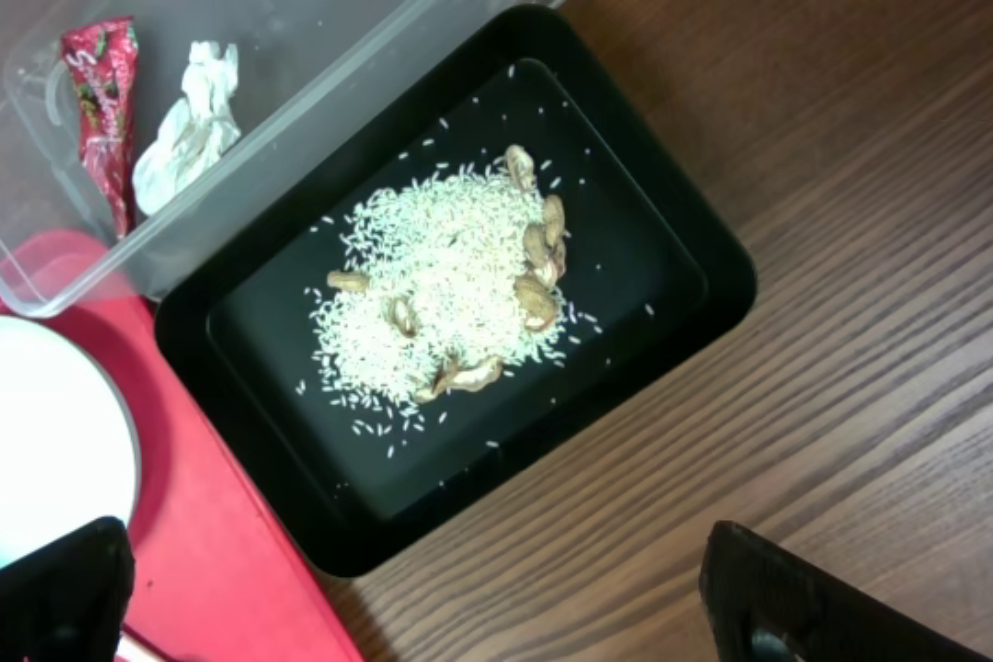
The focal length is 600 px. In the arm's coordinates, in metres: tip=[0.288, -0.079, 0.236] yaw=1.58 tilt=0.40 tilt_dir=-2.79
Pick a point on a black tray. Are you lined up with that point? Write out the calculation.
Black tray: pixel (357, 502)
Where the gripper would land: (479, 372)
Offset right in the image: about -0.070 m
Offset up in the image: about -0.080 m
Image right, in the arm's axes = (cos(yaw), sin(yaw)) = (cos(1.58), sin(1.58)) = (-0.009, 1.000)
Image up, in the arm's axes = (-sin(yaw), cos(yaw)) = (-1.000, -0.009)
Move = offset right * image right + offset up * image up = -0.070 * (-0.009, 1.000) + (-0.080) * (-1.000, -0.009) = (0.081, -0.069) m
New position = tip + move = (0.288, -0.079) + (0.081, -0.069) = (0.369, -0.148) m
Distance to move = sqrt(0.081^2 + (-0.069)^2) = 0.106 m
Lined up (within 0.02 m)? 0.106 >= 0.02, so no
